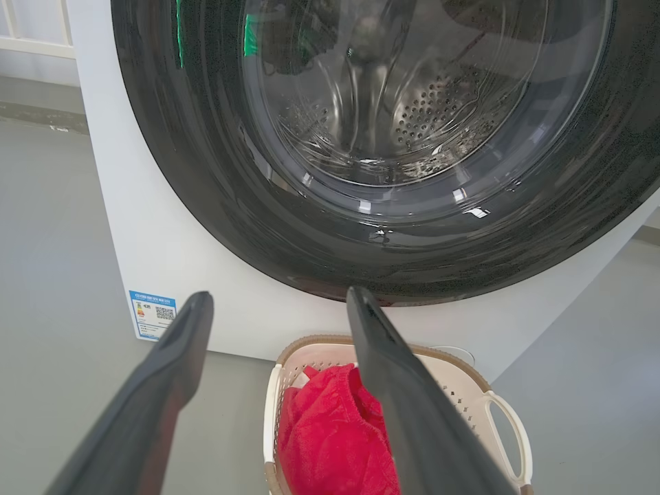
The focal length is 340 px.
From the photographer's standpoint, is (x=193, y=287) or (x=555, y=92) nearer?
(x=555, y=92)

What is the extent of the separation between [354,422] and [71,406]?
35.5cm

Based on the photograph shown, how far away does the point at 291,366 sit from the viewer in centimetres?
41.4

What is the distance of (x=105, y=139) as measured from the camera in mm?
284

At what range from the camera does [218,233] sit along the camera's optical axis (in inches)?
13.08

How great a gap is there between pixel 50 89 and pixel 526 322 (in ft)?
4.316

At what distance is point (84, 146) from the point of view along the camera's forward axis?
0.845 meters

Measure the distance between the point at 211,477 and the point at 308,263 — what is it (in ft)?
0.915

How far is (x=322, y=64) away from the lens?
29.2cm

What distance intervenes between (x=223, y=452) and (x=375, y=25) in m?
0.488

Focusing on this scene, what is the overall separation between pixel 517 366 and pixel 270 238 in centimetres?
55.5

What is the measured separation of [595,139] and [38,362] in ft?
2.209

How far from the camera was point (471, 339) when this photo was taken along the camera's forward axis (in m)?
0.479

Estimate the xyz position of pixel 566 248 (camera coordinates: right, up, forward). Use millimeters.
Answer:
(217, -1, 333)

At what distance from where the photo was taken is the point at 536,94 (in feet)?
0.981

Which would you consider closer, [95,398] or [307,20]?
[307,20]

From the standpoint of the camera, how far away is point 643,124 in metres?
0.270

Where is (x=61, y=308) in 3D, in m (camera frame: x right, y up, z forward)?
(-0.425, -0.098, 0.485)

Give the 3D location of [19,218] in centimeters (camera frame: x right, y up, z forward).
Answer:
(-62.9, 5.9, 60.2)

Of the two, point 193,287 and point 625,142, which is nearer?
point 625,142

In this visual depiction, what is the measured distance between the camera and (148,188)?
32.0 centimetres
